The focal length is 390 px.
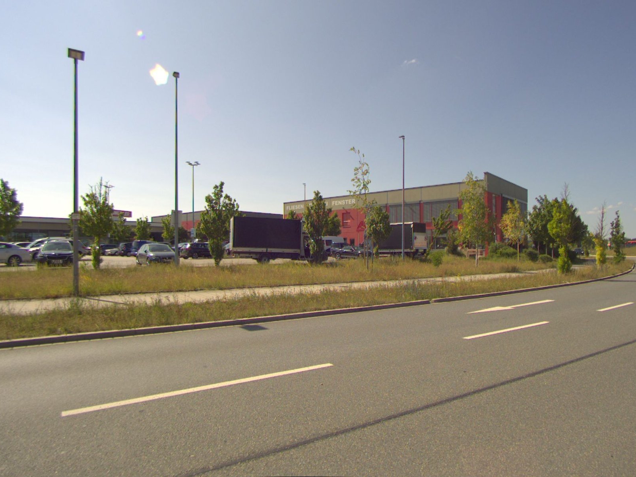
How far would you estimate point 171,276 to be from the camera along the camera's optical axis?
1540cm

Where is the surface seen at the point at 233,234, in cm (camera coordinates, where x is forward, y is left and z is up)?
(2758, 603, 28)

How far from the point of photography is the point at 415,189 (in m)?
69.2

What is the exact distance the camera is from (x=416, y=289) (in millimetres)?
12401

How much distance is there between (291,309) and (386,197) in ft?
215

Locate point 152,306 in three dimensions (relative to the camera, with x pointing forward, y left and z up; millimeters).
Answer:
(9561, 4090, -1616)

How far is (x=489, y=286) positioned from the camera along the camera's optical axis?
1512cm

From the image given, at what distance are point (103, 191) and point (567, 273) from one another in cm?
2451

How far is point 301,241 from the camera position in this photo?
3074 cm

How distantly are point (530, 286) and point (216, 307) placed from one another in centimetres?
1387

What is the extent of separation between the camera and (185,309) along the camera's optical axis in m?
9.23

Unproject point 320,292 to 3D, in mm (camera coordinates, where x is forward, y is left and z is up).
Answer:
(12170, -59, -1614)

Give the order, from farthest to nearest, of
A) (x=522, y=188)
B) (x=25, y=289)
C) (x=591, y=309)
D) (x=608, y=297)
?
(x=522, y=188)
(x=608, y=297)
(x=25, y=289)
(x=591, y=309)

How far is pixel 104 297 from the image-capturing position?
11.2 metres

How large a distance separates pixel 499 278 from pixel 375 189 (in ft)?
188

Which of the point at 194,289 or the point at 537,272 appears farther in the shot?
the point at 537,272

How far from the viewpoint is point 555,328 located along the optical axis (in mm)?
7311

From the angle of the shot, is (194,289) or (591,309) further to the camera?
(194,289)

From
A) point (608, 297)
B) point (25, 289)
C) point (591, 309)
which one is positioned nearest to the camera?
point (591, 309)

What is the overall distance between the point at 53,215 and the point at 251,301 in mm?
75250

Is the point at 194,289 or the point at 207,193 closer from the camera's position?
the point at 194,289

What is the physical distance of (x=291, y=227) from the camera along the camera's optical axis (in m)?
28.8

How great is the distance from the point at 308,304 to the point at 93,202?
566 inches
